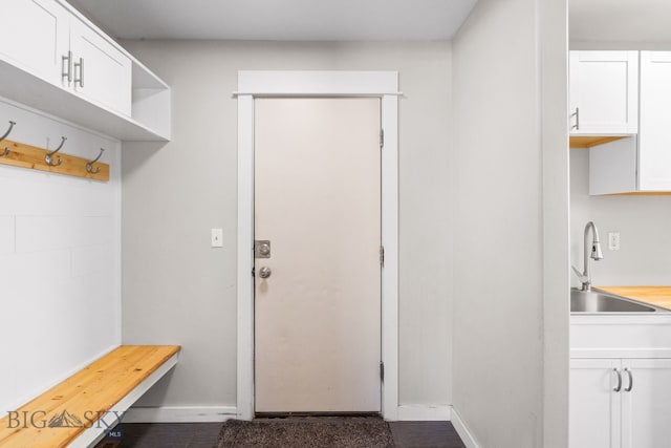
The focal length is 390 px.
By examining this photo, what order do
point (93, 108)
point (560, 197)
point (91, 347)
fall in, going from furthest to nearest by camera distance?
point (91, 347) → point (93, 108) → point (560, 197)

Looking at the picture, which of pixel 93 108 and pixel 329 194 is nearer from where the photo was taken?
pixel 93 108

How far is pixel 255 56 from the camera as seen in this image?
7.87 feet

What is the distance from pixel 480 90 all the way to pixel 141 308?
234 centimetres

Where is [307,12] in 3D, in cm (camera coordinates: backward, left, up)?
(-208, 15, 114)

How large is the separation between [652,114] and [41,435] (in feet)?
10.1

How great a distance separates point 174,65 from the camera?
2.39 metres

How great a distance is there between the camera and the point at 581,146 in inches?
93.2

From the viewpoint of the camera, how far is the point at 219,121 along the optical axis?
240 centimetres

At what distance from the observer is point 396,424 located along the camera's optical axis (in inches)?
93.2

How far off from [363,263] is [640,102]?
172 centimetres

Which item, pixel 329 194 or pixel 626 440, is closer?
pixel 626 440

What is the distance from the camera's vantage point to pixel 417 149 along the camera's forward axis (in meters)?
2.42

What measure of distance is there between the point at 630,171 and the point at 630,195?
41 cm

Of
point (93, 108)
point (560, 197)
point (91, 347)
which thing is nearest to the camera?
point (560, 197)

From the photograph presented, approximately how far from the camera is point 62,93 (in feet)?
4.84

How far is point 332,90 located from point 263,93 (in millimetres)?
427

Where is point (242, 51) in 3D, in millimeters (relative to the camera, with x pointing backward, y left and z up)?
(-2398, 576, 1067)

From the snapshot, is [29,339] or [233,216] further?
[233,216]

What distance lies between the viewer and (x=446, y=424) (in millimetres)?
2379

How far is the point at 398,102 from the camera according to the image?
7.92 feet

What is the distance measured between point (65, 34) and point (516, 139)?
1819 millimetres

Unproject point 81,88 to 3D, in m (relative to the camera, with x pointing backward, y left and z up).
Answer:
(-1.54, 1.01, 0.54)
